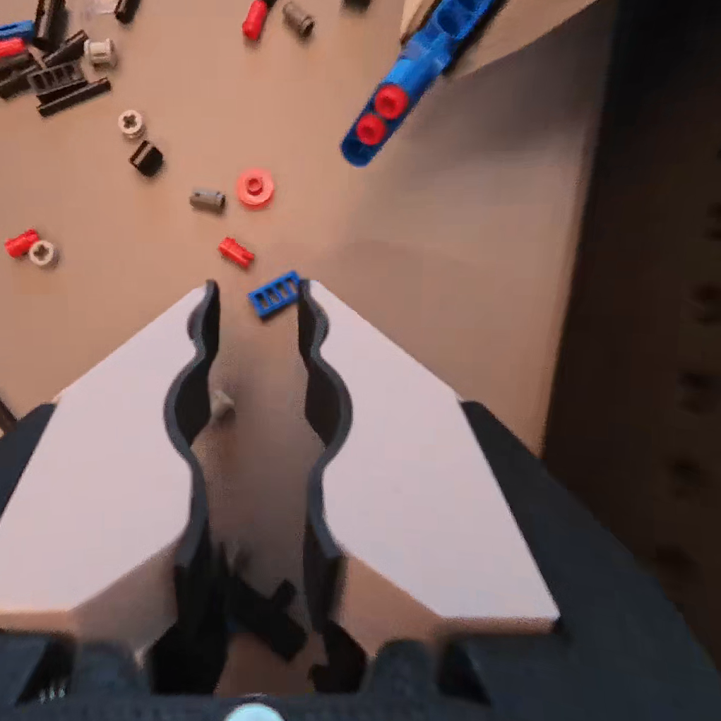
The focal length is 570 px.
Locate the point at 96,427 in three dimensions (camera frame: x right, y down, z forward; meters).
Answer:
(-0.041, 0.010, 0.083)

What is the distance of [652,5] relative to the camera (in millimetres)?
172

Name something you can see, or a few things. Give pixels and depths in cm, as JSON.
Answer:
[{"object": "blue beam", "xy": [447, 45], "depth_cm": 11.1}, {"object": "small blue grille tile", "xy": [275, 295], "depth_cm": 16.3}]

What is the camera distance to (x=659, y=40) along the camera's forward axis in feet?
0.555

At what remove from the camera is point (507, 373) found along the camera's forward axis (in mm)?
170

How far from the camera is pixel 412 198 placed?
0.559ft

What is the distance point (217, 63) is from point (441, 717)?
17.4cm

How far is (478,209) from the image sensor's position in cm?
17.2

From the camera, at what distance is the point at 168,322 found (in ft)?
0.360

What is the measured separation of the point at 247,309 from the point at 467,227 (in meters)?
0.068

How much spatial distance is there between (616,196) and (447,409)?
102 millimetres

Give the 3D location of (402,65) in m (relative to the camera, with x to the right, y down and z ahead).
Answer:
(0.007, -0.053, 0.104)

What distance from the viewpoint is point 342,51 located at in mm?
171

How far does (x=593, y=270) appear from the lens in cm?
16.7
